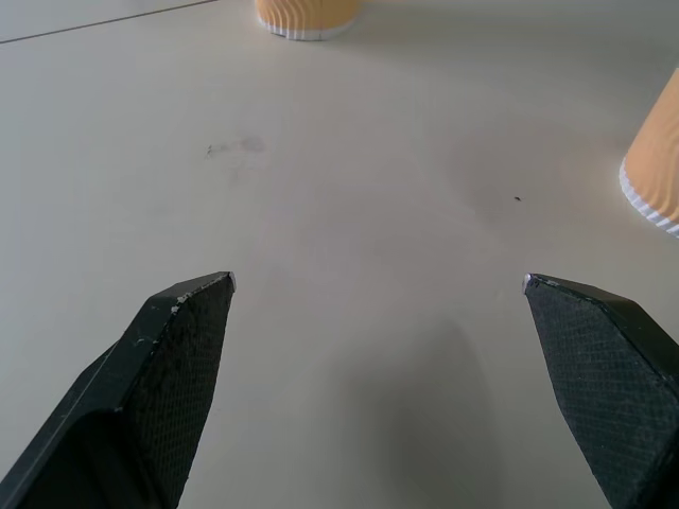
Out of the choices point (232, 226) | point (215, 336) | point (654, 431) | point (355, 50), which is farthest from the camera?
point (355, 50)

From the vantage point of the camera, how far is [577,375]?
78 millimetres

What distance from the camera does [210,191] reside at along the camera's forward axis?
0.159 metres

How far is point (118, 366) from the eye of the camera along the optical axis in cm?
6.1

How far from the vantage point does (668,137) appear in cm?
13.9

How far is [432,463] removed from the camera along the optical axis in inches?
4.07

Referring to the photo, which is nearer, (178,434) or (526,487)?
(178,434)

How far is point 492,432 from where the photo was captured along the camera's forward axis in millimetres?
105

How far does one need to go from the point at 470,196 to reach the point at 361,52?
0.106 m

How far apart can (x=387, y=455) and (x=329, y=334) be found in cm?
3.6

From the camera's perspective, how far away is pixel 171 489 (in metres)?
0.066

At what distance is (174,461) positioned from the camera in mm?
67

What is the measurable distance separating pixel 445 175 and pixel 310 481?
0.119m

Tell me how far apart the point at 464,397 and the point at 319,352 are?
0.041 meters

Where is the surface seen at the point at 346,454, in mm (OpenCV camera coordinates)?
(2, 49, 102)

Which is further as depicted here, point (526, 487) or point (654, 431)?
point (526, 487)

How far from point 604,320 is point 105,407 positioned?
3.09 inches

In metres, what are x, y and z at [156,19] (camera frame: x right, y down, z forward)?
(-0.099, -0.129, 0.226)

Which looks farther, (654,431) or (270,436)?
(270,436)

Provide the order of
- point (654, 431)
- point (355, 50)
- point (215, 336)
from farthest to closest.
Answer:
point (355, 50), point (215, 336), point (654, 431)

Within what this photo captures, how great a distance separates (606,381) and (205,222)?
0.417 feet

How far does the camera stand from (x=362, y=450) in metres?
0.104

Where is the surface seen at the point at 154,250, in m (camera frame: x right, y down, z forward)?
(-0.062, -0.002, 0.142)
